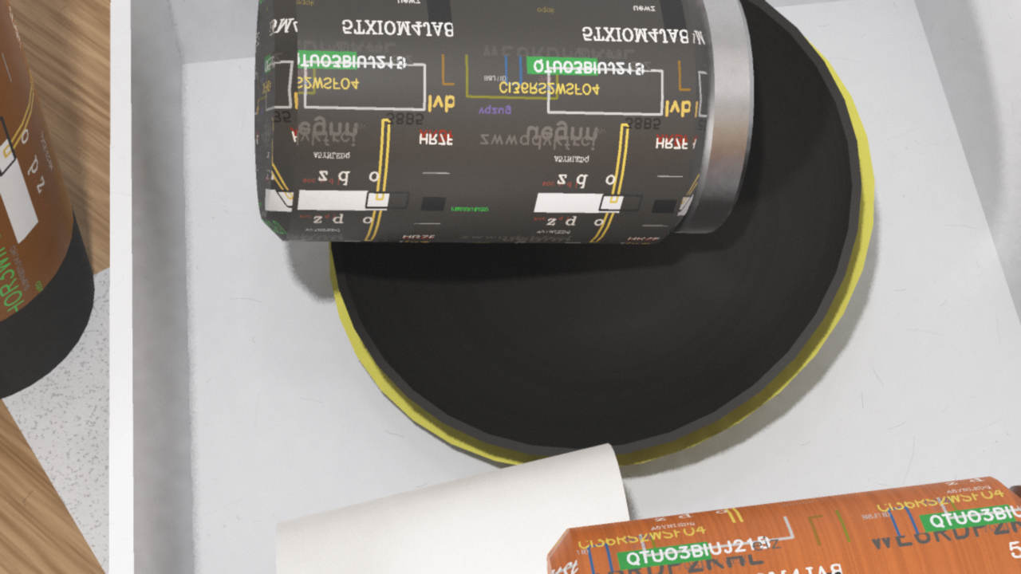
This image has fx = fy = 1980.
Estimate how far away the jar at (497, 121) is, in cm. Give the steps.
True span ≈ 15.5 cm
Endpoints: (254, 121), (752, 121)
Span in pixels = 752 - 254 = 498 px
Distance = focal length * true span / span in pixels = 1980 * 15.5 / 498 = 61.6 cm
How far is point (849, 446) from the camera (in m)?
0.660
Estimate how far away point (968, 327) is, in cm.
68.8
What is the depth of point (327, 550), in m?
0.559
